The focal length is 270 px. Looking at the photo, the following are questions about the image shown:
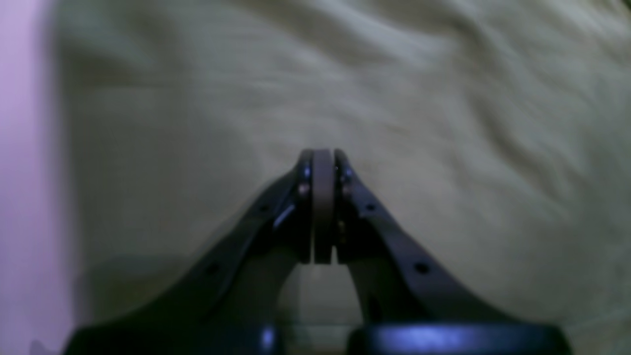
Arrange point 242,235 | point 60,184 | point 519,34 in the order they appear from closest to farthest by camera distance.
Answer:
point 242,235
point 60,184
point 519,34

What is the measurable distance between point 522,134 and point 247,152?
0.179 meters

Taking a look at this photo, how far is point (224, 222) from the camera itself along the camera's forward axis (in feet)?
0.439

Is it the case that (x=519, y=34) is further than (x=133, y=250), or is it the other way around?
(x=519, y=34)

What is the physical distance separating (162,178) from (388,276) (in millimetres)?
117

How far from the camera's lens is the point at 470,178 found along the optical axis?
0.169 m

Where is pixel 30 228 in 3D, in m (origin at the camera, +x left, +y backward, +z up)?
(0.129, -0.117, -0.021)

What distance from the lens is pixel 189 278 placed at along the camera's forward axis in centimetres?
6.0

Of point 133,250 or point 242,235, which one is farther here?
point 133,250

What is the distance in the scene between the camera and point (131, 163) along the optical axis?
0.129 meters

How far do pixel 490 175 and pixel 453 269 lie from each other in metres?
0.065

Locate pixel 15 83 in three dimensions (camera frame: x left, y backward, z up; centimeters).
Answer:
(13.9, -11.9, 4.4)

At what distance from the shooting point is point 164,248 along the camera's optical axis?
128mm

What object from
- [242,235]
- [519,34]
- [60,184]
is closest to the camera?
[242,235]

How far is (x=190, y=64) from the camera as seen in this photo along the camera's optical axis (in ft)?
0.459

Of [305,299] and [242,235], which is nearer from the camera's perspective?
[242,235]

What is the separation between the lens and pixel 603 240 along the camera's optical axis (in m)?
0.185

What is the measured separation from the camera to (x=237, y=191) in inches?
5.44

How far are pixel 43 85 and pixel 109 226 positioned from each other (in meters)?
0.076

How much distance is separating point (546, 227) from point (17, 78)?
0.305 m

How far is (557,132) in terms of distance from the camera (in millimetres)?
183

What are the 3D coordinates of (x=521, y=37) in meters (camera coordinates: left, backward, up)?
(-0.139, -0.183, 0.099)

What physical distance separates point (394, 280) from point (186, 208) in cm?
10.8
